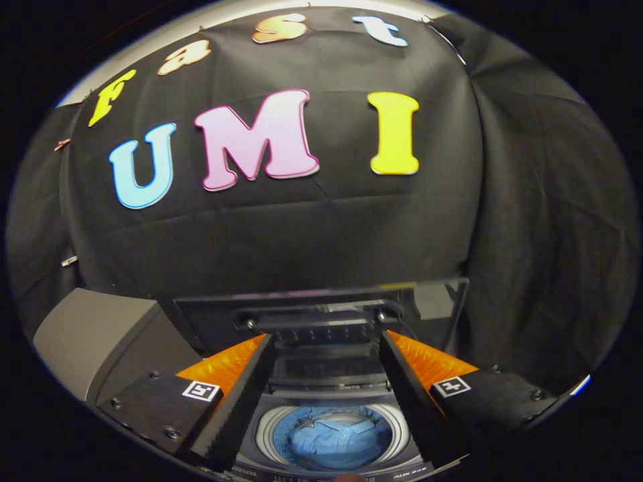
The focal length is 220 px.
Is it the case that the point at 161,260 is closer to the camera than the point at 285,97?
A) No
B) Yes
Answer: A
distance camera the point at 439,150
A) 0.182 m
B) 0.333 m
C) 0.100 m
D) 0.607 m
Answer: D
how far is it the point at 439,150 to the point at 507,231
A) 0.189 m
B) 0.402 m
Answer: B
How far does the point at 161,260 sit from the point at 211,144?
A) 0.274 m
B) 0.566 m
Answer: B
distance from camera to the point at 246,271?
A) 0.472 m
B) 0.742 m
Answer: B
How much distance separates the camera from the point at 499,157?
A) 0.268 m
B) 0.506 m
Answer: B
More than 1 m between the camera and the point at 507,231?
A) No
B) Yes
Answer: A
Q: distance between the point at 285,97 and the point at 499,157?
A) 0.766 m
B) 0.362 m
Answer: A
